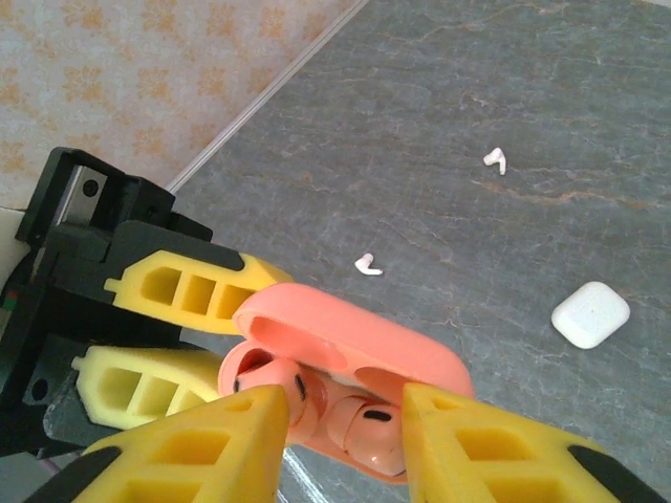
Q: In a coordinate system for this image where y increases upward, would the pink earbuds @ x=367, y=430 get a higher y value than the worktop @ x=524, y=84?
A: No
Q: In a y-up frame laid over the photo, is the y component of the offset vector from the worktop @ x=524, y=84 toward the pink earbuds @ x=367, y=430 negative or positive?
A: Negative
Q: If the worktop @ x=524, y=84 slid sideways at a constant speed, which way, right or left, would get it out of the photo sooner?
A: Right
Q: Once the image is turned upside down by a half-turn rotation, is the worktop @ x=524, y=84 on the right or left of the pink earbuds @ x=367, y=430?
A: Left
